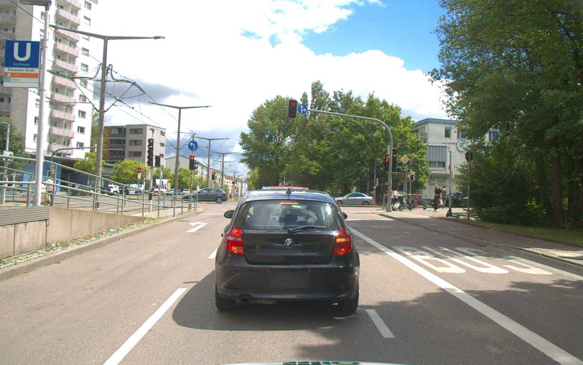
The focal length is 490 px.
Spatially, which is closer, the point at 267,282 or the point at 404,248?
the point at 267,282

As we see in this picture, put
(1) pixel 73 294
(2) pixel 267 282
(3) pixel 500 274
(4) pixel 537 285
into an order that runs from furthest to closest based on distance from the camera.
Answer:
(3) pixel 500 274, (4) pixel 537 285, (1) pixel 73 294, (2) pixel 267 282

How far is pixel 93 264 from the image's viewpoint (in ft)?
29.8

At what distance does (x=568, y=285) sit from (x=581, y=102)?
7123 mm

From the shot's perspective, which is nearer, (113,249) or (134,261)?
(134,261)

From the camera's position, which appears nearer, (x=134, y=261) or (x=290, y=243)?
(x=290, y=243)

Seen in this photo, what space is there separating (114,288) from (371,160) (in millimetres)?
49810

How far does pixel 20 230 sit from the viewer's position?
894 cm

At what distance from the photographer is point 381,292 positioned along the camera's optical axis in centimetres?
707

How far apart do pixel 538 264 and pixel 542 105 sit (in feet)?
20.0

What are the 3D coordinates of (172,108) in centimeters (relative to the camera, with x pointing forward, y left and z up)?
(5261, 1332, 726)

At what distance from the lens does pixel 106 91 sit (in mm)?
28587

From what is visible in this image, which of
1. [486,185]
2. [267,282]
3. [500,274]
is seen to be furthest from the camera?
[486,185]

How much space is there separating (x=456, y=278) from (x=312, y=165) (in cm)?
5672

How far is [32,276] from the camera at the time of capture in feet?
26.0

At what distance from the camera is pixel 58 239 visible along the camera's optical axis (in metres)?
10.5

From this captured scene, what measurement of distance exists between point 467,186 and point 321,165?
4264 centimetres

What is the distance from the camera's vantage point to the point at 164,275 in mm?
8106

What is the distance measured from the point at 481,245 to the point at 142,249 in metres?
8.89

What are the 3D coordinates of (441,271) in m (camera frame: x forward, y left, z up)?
(8.86, -2.63, -1.58)

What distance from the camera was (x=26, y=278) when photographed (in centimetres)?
765

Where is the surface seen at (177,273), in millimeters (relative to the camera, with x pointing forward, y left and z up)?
(8307, 2008, -1523)

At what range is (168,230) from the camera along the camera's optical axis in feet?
52.2
